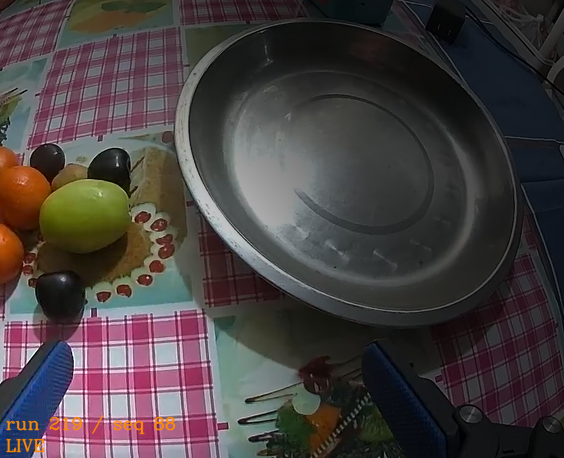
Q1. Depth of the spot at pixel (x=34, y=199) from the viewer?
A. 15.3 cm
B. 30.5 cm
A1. A

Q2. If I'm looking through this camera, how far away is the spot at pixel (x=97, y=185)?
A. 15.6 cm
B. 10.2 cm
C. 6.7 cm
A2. A

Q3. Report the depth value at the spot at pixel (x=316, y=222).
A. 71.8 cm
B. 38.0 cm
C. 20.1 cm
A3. C

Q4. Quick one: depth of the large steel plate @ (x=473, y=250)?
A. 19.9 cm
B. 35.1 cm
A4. A

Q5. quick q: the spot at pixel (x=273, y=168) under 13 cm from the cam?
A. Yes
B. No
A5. B

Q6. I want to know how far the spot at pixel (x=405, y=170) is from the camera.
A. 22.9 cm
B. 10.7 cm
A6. A

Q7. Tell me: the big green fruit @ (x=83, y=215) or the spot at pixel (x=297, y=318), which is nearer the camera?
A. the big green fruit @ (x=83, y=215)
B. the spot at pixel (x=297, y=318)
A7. A

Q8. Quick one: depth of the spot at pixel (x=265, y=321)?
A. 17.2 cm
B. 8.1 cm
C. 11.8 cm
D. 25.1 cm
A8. A

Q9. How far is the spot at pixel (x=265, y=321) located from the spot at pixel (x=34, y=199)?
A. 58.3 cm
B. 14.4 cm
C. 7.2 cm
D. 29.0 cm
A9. B

